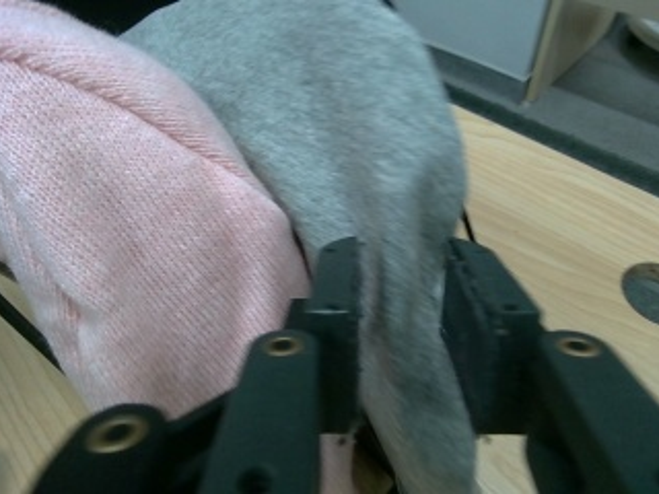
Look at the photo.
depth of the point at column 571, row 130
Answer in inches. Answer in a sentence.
In this image, the depth of the point at column 571, row 130 is roughly 49.3 inches.
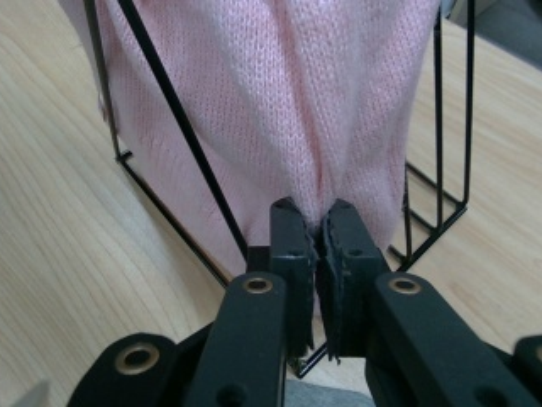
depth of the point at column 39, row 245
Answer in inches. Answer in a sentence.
In this image, the depth of the point at column 39, row 245 is roughly 9.1 inches.
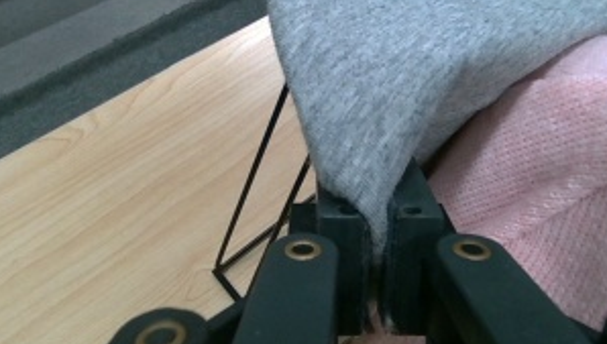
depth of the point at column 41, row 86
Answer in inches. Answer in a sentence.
In this image, the depth of the point at column 41, row 86 is roughly 47.1 inches.
